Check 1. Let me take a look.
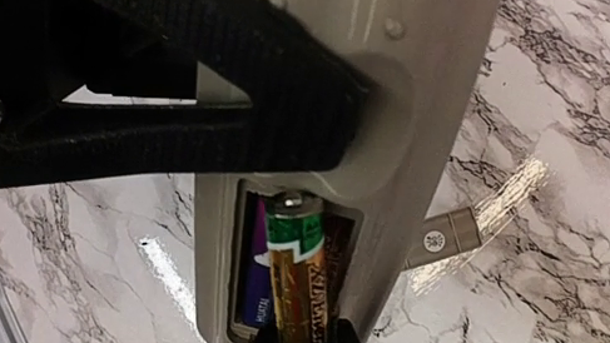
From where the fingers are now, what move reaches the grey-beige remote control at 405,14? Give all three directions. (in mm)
13 millimetres to the right; 76 millimetres up; 3 millimetres back
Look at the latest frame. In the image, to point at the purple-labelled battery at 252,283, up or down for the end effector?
Up
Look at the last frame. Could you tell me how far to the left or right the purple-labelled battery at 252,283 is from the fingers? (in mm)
12 millimetres to the left
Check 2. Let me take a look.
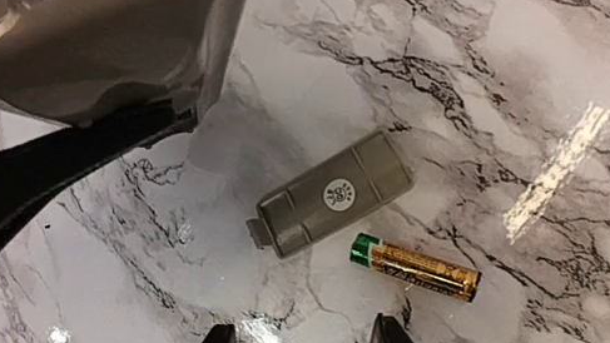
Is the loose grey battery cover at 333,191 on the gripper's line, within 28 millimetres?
Yes
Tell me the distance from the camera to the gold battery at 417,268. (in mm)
125 millimetres
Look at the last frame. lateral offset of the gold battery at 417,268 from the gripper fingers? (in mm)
36 millimetres to the right
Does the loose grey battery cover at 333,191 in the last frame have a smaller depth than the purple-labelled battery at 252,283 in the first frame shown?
No
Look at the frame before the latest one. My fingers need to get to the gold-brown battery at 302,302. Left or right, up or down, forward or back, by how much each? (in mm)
1 millimetre to the left; 20 millimetres up; 5 millimetres back
